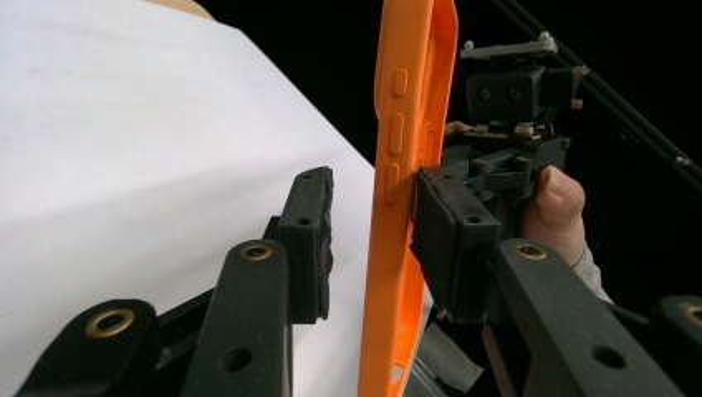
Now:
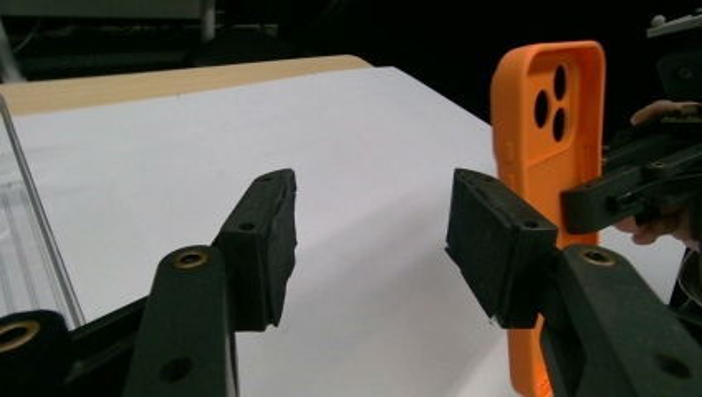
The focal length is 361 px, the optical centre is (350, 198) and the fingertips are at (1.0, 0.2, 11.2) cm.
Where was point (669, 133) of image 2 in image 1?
[471, 144]
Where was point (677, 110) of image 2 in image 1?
[471, 129]
